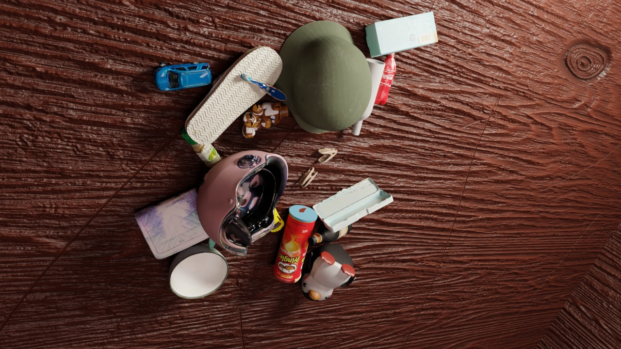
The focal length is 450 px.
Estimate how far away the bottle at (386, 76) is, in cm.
114.5
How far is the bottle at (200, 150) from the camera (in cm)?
101.6
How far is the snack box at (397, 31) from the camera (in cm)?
108.4
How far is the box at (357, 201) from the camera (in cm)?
125.4
